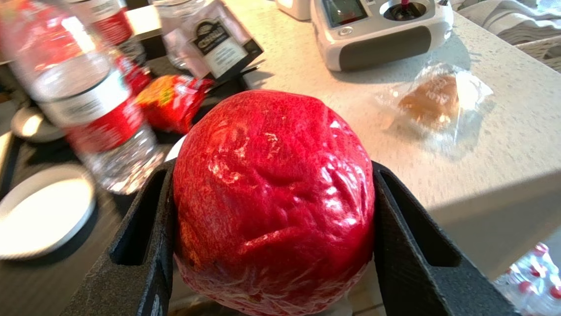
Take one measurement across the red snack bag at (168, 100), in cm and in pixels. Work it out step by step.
Actual size ≈ 6.8 cm
Edge pixels: (155, 127), (182, 75)
Size in pixels = √((182 - 155)² + (127 - 75)²) = 59 px
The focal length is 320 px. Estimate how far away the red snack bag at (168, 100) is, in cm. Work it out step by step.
Distance = focal length · actual size / size in pixels = 320 · 6.8 / 59 = 36.9 cm
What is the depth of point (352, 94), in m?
0.379
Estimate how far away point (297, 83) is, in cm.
41.2
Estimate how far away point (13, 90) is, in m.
0.407
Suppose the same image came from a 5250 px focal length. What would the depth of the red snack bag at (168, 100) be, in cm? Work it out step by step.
Distance = focal length · actual size / size in pixels = 5250 · 6.8 / 59 = 605.1 cm
